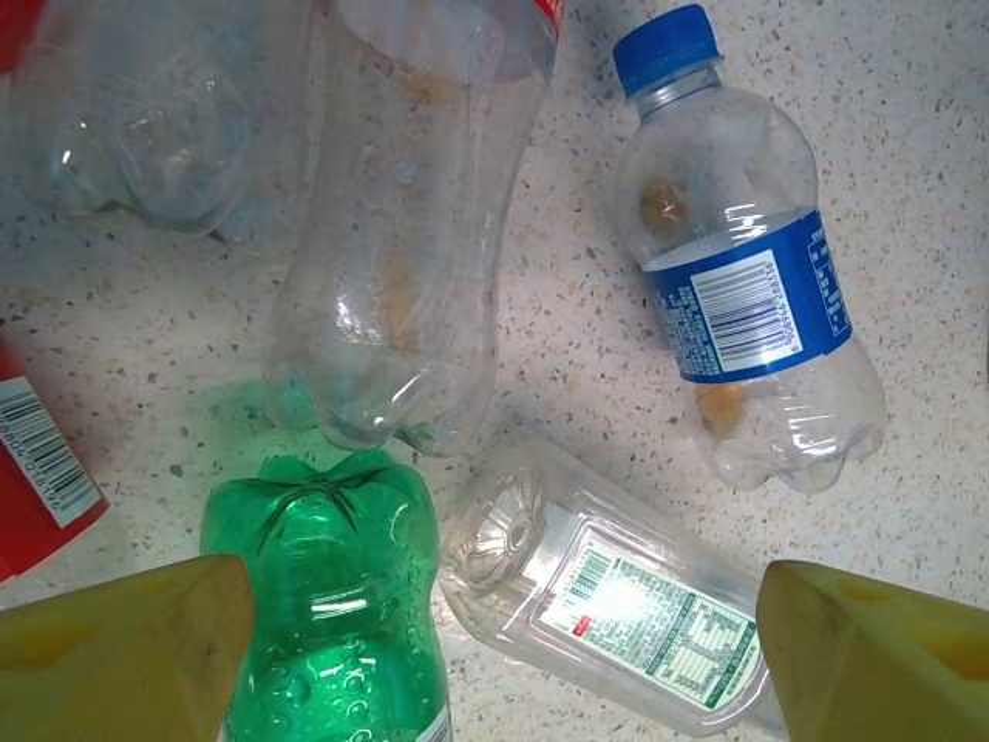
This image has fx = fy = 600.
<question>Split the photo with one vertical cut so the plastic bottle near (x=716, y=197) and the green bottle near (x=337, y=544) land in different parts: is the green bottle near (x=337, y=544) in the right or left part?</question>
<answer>left</answer>
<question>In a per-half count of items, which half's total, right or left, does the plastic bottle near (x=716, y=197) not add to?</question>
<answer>left</answer>
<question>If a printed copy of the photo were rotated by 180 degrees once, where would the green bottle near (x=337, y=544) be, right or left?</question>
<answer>right</answer>
